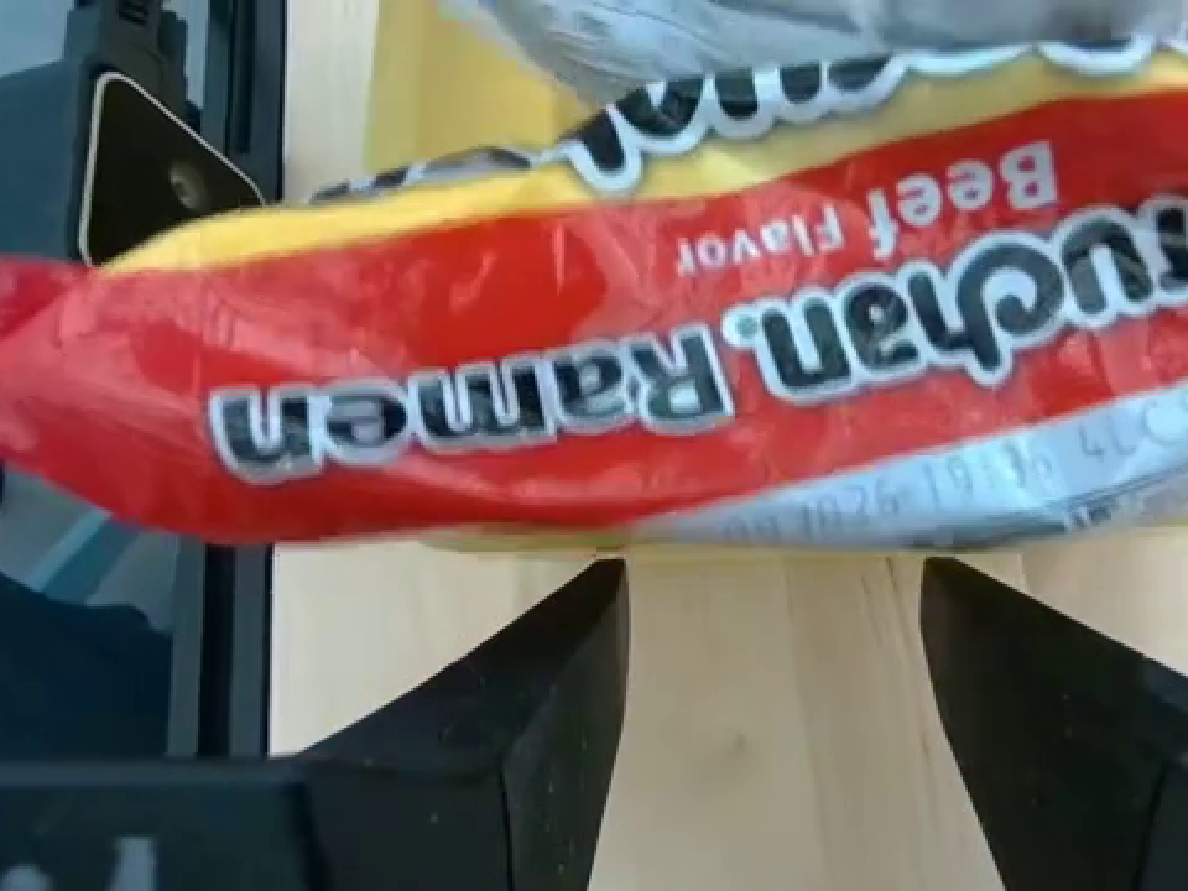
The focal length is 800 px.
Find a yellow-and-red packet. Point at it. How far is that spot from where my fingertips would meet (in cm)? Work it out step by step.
Where the fingertips would meet: pixel (789, 587), depth ≈ 10.9 cm
Yellow-and-red packet: pixel (988, 295), depth ≈ 6.5 cm
Forward = object depth - fingertip depth = 6.5 - 10.9 = -4.4 cm
Right of the fingertips ≈ 1.2 cm
Down from the fingertips ≈ -3.1 cm
Distance = √(forward² + right² + down²) = √((-4.4)² + 1.2² + (-3.1)²) = 5.5 cm
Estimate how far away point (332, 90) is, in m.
0.190
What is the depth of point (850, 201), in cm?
6.6
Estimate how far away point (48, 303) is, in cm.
6.6
